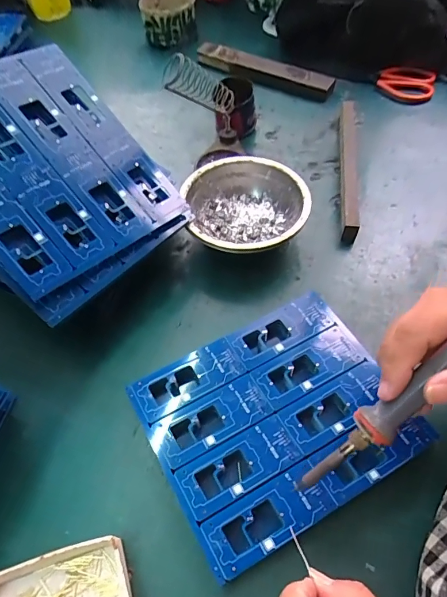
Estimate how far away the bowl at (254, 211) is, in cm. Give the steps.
Edges: (180, 194), (310, 194)
Actual size: about 13.5 cm
Apparent size = 310 - 180 = 130 px
Focal length: about 390 px
Depth = focal length * actual size / apparent size = 390 * 13.5 / 130 = 40.5 cm
